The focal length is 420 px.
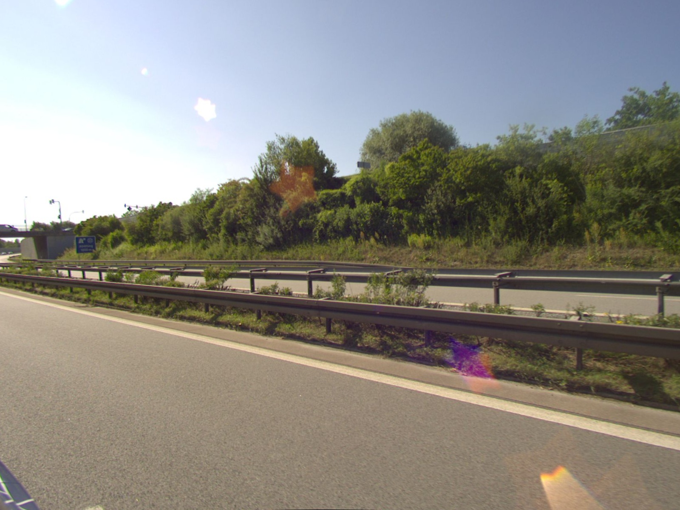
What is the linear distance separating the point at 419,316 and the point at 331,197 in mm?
26995

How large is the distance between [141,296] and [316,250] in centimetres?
1991

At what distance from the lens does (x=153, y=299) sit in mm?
12693

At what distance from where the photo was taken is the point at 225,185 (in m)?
44.2

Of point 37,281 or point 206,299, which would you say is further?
point 37,281

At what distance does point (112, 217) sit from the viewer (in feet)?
233

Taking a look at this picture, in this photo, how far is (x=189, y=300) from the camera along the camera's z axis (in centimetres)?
990

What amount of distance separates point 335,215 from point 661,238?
19570 millimetres

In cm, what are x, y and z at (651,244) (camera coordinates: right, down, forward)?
(1336, -46, 1864)

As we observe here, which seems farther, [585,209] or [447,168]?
[447,168]

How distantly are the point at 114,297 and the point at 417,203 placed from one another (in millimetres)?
18690

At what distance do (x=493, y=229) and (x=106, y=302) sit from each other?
61.6 feet

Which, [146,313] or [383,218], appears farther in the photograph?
[383,218]

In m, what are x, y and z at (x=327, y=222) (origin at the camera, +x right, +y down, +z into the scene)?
(-0.96, -2.37, 31.47)

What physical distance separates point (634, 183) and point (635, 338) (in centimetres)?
2003

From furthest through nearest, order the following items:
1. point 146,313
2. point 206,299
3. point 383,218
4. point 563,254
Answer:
point 383,218 > point 563,254 > point 146,313 > point 206,299

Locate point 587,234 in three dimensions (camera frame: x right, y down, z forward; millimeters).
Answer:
(11809, -967, 20644)

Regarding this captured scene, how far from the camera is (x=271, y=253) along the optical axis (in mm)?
34165

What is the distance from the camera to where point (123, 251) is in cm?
5593

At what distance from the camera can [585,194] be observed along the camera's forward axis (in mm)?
21144

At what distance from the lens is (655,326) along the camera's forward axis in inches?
204

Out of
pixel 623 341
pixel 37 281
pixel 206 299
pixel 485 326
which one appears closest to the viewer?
pixel 623 341

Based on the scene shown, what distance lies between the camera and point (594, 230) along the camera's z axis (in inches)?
800
